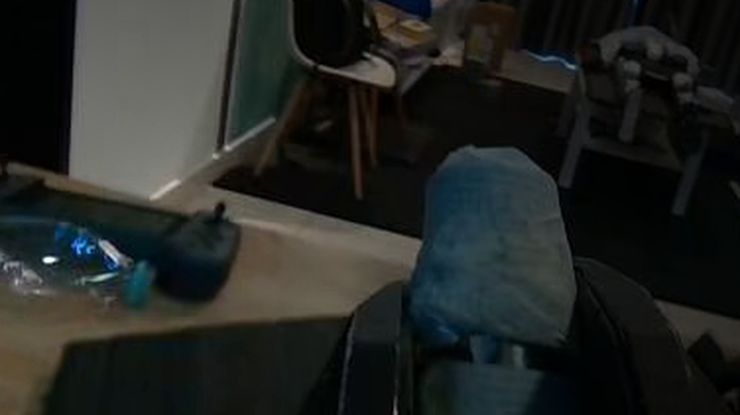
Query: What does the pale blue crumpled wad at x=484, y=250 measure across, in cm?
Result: I'd put it at 1.9 cm.
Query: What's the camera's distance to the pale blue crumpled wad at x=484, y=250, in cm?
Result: Looks like 9.7 cm.
